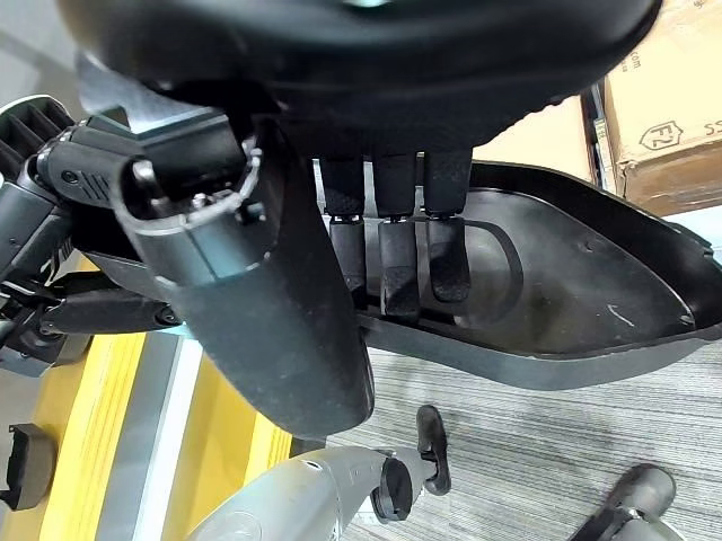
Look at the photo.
**Question:** Pick the nearer of the point at (320, 238) and the point at (678, 77).
[1] the point at (678, 77) [2] the point at (320, 238)
**Answer:** 2

**Question:** Pick the nearer of the point at (79, 20) and the point at (410, 380).
[1] the point at (79, 20) [2] the point at (410, 380)
**Answer:** 1

**Question:** Pick the nearer of the point at (284, 494) and the point at (609, 247).
[1] the point at (284, 494) [2] the point at (609, 247)
**Answer:** 2

**Question:** Estimate how far from the lens the point at (222, 349) is.
[1] 3.0 cm [2] 6.4 cm
**Answer:** 2

